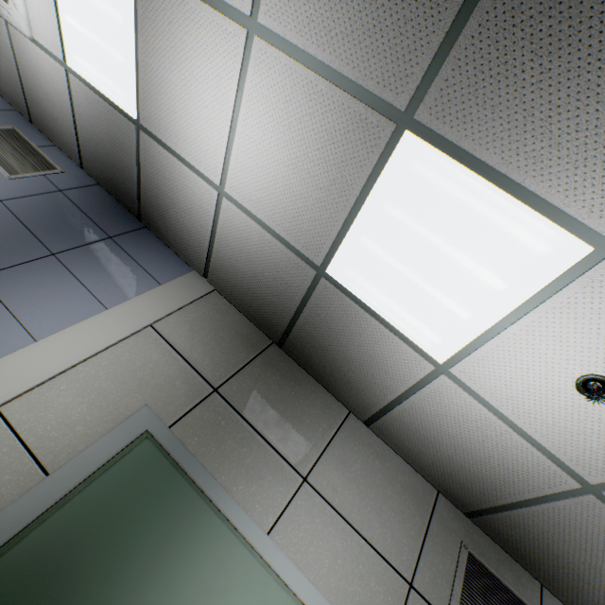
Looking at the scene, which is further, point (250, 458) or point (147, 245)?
point (147, 245)

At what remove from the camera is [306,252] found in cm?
210

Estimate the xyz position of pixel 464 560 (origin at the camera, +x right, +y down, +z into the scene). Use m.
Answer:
(1.16, 1.85, 2.17)

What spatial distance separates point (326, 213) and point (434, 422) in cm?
162

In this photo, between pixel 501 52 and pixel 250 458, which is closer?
pixel 501 52

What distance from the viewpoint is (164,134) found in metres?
2.39

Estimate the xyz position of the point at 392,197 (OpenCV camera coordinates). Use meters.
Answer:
(0.48, -0.56, 1.61)

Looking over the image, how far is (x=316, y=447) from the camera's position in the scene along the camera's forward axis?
2324 mm

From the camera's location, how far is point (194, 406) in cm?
220

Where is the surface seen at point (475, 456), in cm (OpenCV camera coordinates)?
(118, 105, 206)

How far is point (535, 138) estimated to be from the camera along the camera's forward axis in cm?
119

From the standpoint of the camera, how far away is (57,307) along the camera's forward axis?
2.31 meters

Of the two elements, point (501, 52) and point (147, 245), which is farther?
point (147, 245)

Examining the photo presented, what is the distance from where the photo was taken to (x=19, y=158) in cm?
317

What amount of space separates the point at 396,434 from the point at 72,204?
372 cm

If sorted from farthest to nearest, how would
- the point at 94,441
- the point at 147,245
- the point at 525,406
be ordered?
the point at 147,245 → the point at 94,441 → the point at 525,406

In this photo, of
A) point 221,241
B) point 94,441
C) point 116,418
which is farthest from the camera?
point 221,241

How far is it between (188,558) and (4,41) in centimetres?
499

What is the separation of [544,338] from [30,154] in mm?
4826

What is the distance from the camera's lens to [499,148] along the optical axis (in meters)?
1.27

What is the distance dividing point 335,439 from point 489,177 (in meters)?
2.05

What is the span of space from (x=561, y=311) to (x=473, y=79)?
1.09 m

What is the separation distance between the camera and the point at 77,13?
233 centimetres
